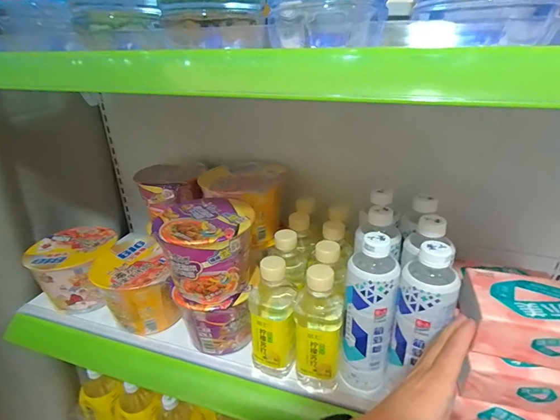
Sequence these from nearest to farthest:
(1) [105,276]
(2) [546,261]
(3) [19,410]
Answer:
(1) [105,276], (2) [546,261], (3) [19,410]

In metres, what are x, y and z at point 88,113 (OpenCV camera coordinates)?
(-0.407, -0.204, 0.701)

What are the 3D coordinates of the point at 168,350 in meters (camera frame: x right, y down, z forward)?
(-0.172, 0.215, 0.509)

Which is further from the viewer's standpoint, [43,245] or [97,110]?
[97,110]

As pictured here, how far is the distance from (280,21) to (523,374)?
41.5 centimetres

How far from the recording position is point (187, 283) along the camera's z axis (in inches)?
17.04

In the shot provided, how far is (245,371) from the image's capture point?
0.476 metres

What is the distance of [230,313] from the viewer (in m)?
0.456

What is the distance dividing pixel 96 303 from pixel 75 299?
0.034 metres

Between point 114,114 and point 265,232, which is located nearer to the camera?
point 265,232

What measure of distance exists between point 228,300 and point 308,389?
0.158 metres

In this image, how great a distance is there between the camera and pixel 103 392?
2.405ft

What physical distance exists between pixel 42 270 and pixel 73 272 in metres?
0.043

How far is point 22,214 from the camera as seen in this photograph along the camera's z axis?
703 mm

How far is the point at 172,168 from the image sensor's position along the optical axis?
689 millimetres

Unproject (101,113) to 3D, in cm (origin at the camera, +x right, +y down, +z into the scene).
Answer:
(-38.9, -21.0, 72.1)

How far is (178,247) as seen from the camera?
0.401 meters

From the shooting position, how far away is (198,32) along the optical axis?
315 millimetres

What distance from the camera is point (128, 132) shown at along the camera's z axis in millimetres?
760

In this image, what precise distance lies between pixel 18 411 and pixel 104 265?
0.404 m

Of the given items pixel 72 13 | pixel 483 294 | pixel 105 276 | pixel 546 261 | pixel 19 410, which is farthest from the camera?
pixel 19 410

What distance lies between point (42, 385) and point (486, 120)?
1004mm

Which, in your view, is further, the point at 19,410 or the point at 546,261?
the point at 19,410
